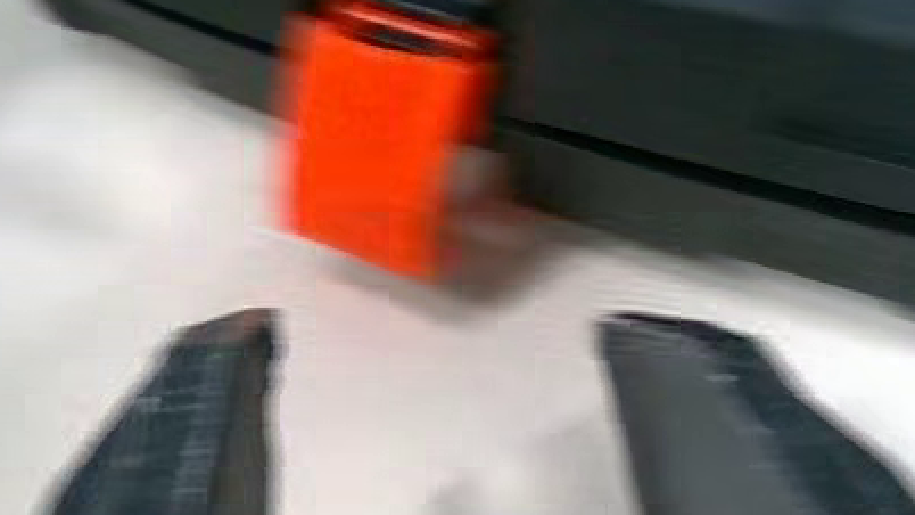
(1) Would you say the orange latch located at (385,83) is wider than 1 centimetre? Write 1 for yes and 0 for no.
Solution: 1
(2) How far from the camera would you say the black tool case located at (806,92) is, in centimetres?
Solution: 11.7
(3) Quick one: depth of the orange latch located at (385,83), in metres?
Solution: 0.130
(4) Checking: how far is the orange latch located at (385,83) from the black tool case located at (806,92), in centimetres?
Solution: 5.6
